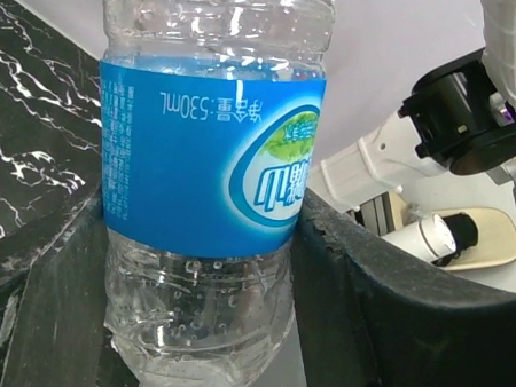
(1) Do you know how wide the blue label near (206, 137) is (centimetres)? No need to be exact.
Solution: ~5 centimetres
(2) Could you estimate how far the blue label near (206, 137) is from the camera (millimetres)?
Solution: ~101 millimetres
